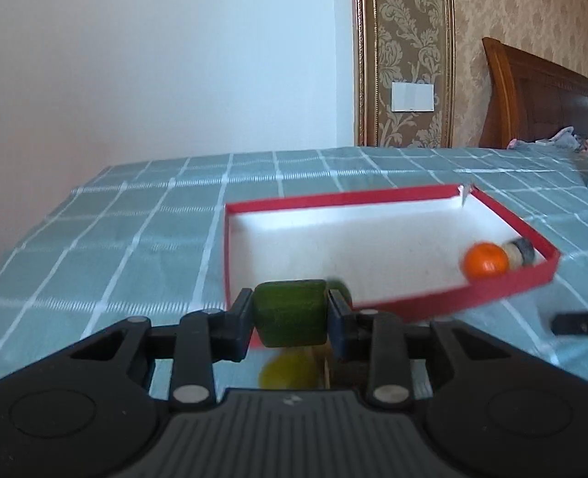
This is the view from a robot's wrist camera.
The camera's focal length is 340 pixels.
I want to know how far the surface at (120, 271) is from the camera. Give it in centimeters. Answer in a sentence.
The surface at (120, 271) has a depth from the camera of 32.0 cm.
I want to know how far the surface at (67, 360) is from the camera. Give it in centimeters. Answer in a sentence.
The surface at (67, 360) has a depth from the camera of 6.5 cm.
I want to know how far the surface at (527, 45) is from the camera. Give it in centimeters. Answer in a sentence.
The surface at (527, 45) has a depth from the camera of 112.4 cm.
